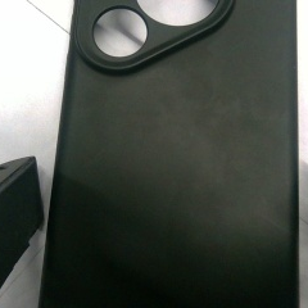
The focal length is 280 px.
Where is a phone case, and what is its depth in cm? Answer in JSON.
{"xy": [176, 159], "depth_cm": 8.7}
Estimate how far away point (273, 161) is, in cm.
8.7
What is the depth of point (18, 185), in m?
0.07
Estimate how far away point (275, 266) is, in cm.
8.4
